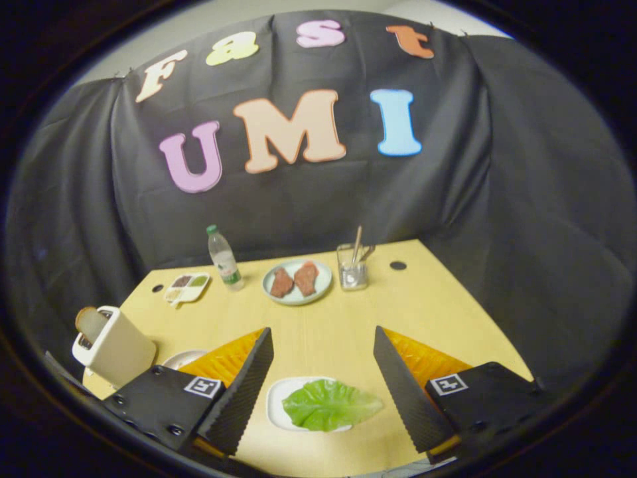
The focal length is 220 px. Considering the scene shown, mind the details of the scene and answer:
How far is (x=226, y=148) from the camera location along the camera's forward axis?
2.232 ft

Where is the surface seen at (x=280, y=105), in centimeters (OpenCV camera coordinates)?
(-13.6, -52.2, 60.3)

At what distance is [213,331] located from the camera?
0.47m

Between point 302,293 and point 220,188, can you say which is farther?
point 220,188

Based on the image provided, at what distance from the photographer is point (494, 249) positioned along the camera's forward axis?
651mm

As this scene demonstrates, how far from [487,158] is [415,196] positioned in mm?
369

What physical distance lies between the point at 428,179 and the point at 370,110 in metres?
0.35

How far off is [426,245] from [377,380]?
2.217 feet

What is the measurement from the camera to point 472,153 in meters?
0.59

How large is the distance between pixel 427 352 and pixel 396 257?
0.69 m

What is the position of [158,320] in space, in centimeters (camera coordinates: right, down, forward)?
(-50.7, 28.4, 49.8)

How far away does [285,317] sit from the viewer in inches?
20.04

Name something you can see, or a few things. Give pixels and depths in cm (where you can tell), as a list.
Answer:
- water bottle [225, 257]
- small white tray [277, 405]: 26.3 cm
- white toaster [115, 346]
- sauce dish [187, 287]: 64.3 cm
- wooden table [430, 312]: 45.7 cm
- leafy greens [330, 403]: 24.0 cm

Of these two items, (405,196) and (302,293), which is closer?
(302,293)

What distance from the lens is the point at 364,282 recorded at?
577mm

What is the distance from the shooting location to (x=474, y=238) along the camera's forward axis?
0.73m

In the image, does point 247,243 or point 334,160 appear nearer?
point 334,160

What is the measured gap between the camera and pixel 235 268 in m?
0.62
